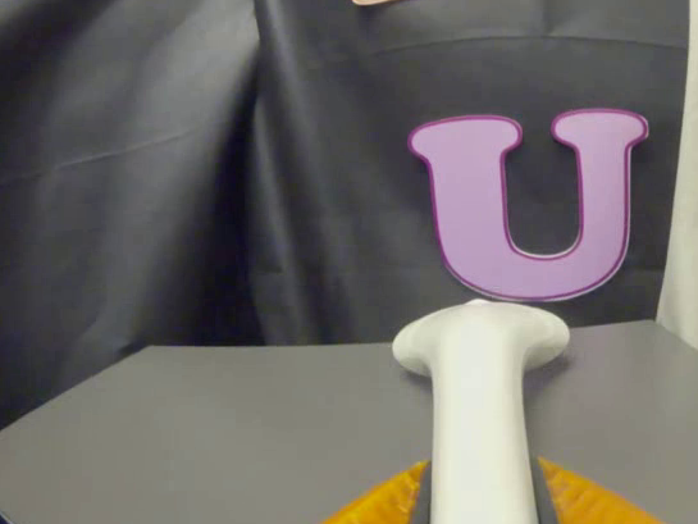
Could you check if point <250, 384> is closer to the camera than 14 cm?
No.
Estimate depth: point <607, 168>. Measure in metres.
0.453 m, roughly.
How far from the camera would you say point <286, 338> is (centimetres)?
It's 57.3 cm away.
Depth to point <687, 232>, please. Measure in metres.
Point <687, 232> sits about 0.218 m away.
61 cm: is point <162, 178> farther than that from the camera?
No.
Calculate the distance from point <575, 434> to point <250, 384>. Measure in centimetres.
Roughly 21.5 cm.
